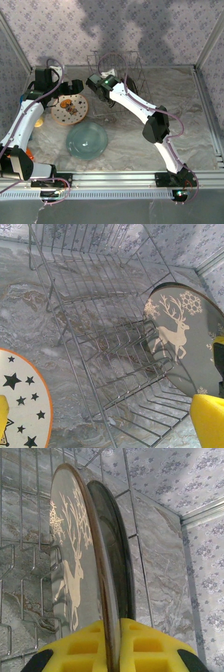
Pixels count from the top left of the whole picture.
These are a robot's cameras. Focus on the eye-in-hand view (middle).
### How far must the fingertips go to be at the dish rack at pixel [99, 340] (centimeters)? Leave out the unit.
32.5

